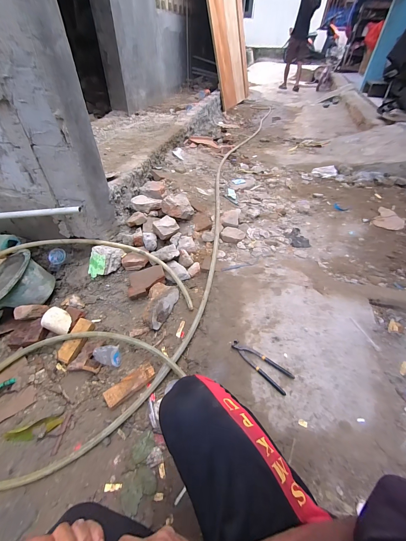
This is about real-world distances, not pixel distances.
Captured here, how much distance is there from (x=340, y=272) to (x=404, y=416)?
0.546m

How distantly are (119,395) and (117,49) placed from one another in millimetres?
2321

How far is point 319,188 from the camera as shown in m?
1.575

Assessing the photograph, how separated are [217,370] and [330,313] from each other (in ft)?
1.547

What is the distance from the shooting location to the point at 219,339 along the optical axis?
0.859 metres

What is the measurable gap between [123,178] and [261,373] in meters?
1.056

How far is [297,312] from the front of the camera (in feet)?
2.979

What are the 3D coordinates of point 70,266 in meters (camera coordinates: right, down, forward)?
(-0.623, -0.019, 1.104)

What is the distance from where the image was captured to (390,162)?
1725 mm

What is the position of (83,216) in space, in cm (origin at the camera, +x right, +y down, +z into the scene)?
(-51.6, -23.5, 101.6)

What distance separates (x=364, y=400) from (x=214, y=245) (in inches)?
31.07

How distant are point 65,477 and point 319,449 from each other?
71.1 cm

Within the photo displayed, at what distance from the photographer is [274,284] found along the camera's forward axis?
3.244 feet

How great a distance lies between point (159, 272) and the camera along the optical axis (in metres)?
1.010

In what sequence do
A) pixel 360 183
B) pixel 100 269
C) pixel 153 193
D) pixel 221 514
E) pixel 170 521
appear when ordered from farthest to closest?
pixel 360 183 → pixel 153 193 → pixel 100 269 → pixel 170 521 → pixel 221 514

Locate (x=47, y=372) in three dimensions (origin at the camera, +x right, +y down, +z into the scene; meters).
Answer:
(-0.553, 0.361, 0.835)

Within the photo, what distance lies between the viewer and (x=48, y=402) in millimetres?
774

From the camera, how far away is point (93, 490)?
636 mm

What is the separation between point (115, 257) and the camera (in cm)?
105.0

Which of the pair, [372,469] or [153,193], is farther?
[153,193]

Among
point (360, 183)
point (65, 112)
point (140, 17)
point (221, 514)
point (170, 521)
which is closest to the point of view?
point (221, 514)

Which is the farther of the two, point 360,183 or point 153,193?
point 360,183

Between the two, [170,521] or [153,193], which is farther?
[153,193]
